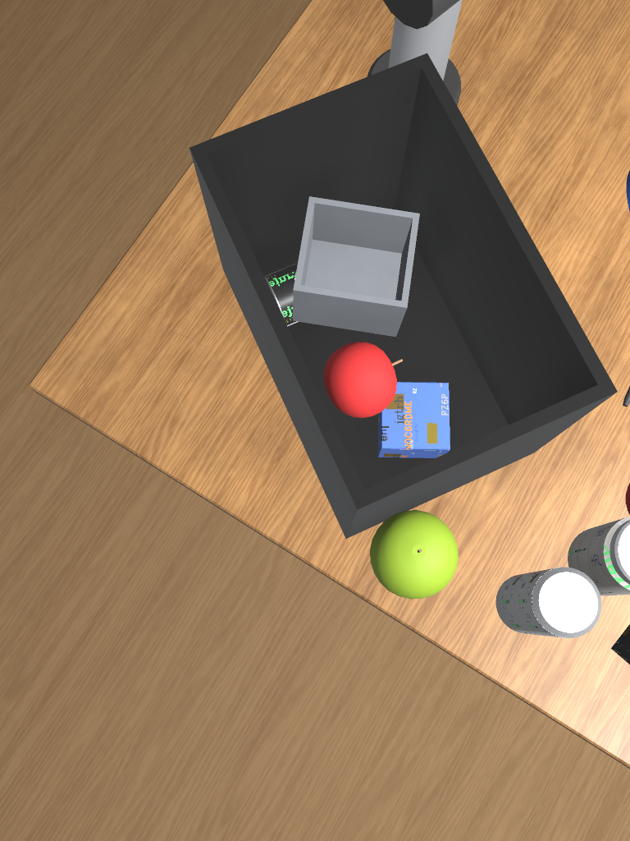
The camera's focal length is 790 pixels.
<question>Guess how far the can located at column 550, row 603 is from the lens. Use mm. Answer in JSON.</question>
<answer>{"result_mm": 599}</answer>
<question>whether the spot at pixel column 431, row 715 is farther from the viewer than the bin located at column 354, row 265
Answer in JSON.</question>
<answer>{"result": true}</answer>
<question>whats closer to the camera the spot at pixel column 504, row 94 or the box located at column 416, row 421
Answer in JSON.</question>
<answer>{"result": "box located at column 416, row 421"}</answer>
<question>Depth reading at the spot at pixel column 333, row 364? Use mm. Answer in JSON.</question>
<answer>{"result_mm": 685}</answer>
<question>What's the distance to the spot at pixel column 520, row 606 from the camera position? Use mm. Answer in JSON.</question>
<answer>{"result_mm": 638}</answer>
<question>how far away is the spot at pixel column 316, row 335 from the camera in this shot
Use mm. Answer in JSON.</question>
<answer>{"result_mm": 788}</answer>
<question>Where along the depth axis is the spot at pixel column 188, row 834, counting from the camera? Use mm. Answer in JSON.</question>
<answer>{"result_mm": 1507}</answer>
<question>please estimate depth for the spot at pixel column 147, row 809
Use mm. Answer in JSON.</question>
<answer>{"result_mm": 1518}</answer>
